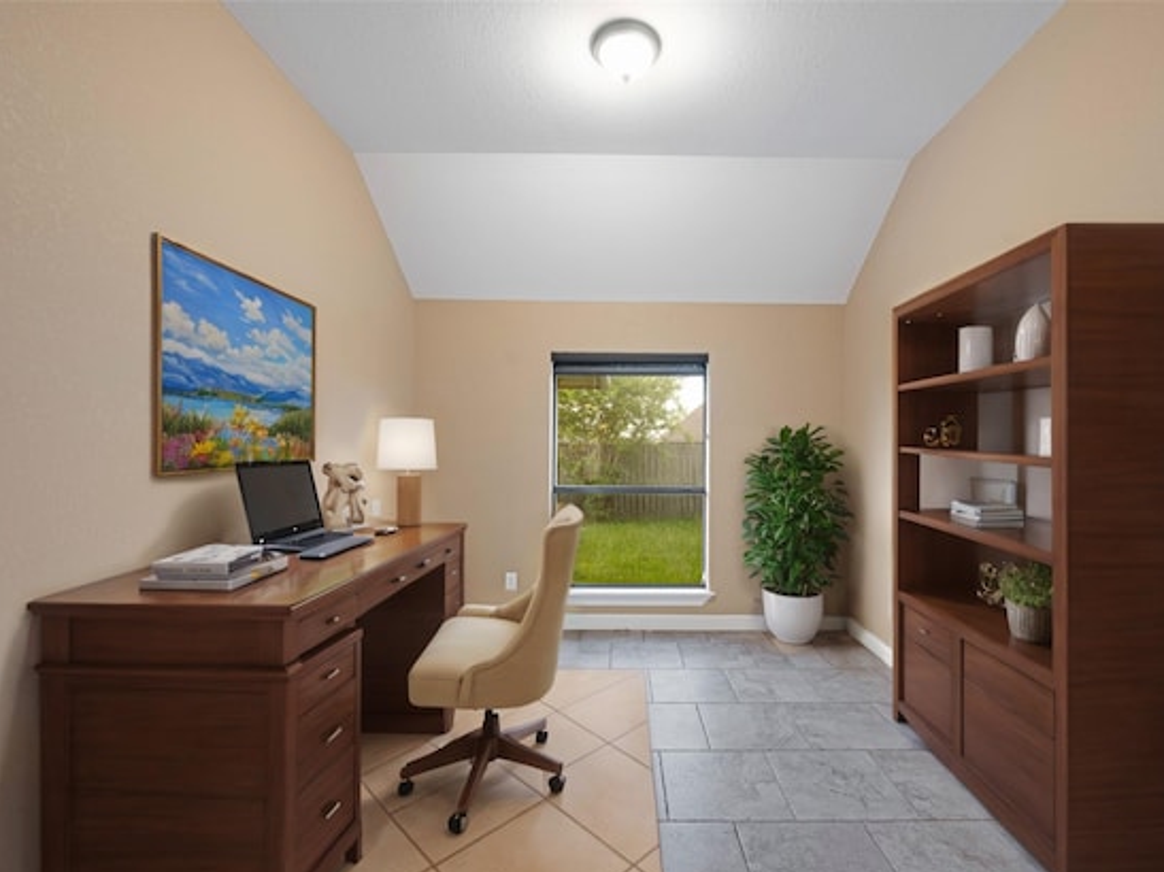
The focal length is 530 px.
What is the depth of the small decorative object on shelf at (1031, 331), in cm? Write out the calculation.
Endpoints: (1035, 302), (1029, 360)
Actual size ≈ 19.6 cm
Apparent size = √((1035 − 1029)² + (360 − 302)²) = 58 px
Distance = focal length × actual size ÷ apparent size = 530 × 19.6 ÷ 58 = 179.1 cm
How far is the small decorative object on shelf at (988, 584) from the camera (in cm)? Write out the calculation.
Endpoints: (990, 561), (990, 606)
Actual size ≈ 19.2 cm
Apparent size = 606 − 561 = 45 px
Distance = focal length × actual size ÷ apparent size = 530 × 19.2 ÷ 45 = 226.1 cm
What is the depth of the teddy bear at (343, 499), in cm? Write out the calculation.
Endpoints: (343, 462), (343, 528)
Actual size ≈ 30.8 cm
Apparent size = 528 − 462 = 66 px
Distance = focal length × actual size ÷ apparent size = 530 × 30.8 ÷ 66 = 247.3 cm
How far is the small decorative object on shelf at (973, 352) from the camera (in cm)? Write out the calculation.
Endpoints: (974, 324), (974, 371)
Actual size ≈ 18.8 cm
Apparent size = 371 − 324 = 47 px
Distance = focal length × actual size ÷ apparent size = 530 × 18.8 ÷ 47 = 212.0 cm
